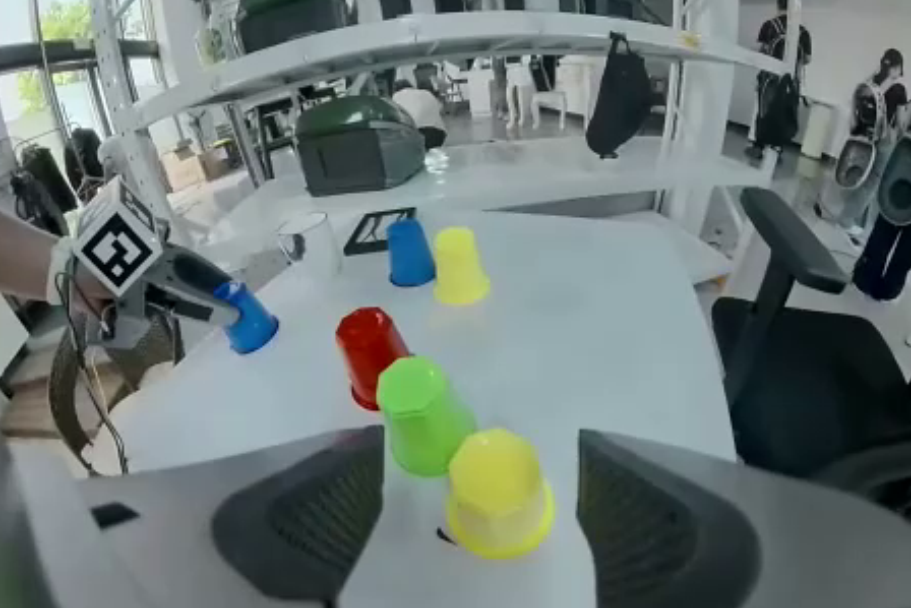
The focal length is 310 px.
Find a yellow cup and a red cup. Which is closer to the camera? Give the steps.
Yellow cup: at (462, 281), depth ≈ 36.9 cm
Red cup: at (367, 338), depth ≈ 23.6 cm
Compare the depths: 23.6 < 36.9
Closer: red cup
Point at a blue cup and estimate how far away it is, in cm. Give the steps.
Location: (407, 249)
Edges: (407, 220), (414, 285)
Apparent span = sqrt((414 - 407)^2 + (285 - 220)^2) = 65 px
True span ≈ 8.8 cm
Distance from the camera = focal length * true span / apparent span = 310 * 8.8 / 65 = 42.0 cm
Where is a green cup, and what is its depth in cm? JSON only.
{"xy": [426, 417], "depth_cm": 18.4}
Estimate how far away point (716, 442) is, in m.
0.20
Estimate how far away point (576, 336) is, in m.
0.32
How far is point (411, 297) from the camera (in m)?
0.40
